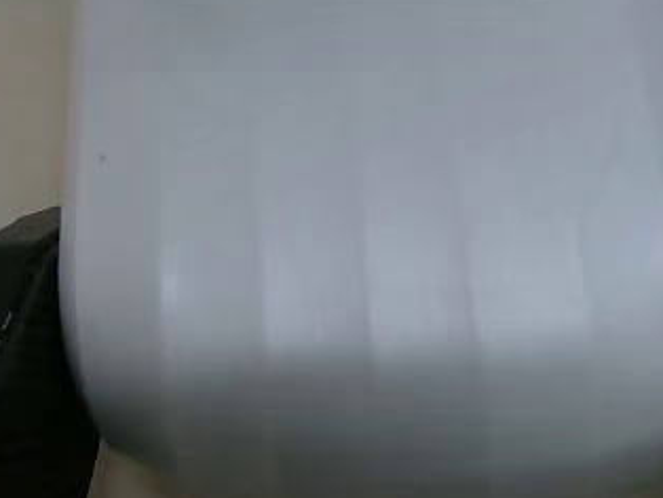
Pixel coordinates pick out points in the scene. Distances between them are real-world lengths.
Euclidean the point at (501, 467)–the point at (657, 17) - 4.0 cm
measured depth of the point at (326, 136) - 6.7 cm
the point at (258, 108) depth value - 6.8 cm
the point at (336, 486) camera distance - 6.7 cm
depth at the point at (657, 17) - 7.1 cm
